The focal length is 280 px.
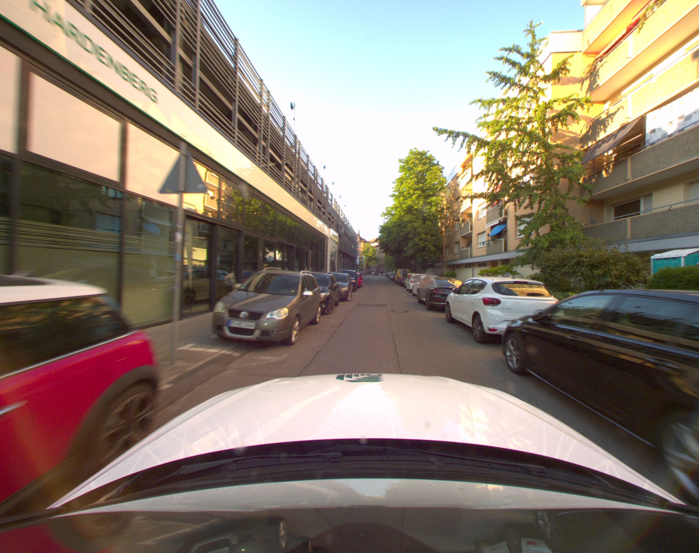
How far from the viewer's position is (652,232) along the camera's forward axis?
1133 cm

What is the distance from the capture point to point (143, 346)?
251 cm

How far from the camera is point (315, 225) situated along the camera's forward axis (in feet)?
75.1

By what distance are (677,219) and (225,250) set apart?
4027 cm

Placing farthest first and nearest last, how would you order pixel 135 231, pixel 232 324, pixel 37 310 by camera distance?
1. pixel 135 231
2. pixel 232 324
3. pixel 37 310

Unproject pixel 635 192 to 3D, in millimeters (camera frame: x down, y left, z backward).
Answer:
(-4083, -14127, -13464)

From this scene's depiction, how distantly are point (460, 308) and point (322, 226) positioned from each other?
765 inches

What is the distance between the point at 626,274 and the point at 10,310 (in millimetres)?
13056

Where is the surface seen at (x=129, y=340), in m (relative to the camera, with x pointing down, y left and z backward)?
(0.52, 1.83, -2.42)

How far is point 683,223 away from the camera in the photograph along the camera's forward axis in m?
10.2

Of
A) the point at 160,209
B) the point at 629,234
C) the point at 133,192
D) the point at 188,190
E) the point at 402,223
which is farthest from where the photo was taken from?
the point at 402,223

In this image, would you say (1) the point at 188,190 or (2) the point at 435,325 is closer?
(1) the point at 188,190

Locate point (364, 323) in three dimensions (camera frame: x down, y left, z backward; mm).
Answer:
(1393, -451, -8513)

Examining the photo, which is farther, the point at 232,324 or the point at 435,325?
the point at 435,325

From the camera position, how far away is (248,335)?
17.6ft

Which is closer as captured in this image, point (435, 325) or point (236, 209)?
point (435, 325)

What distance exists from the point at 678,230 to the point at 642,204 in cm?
398

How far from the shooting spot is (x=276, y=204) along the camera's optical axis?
14.6 meters

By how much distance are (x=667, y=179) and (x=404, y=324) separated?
13910 mm

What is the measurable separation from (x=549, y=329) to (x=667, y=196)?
1471 cm

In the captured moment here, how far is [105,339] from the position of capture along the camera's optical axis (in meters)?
2.37

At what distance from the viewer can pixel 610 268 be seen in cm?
883

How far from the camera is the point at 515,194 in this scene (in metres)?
13.6
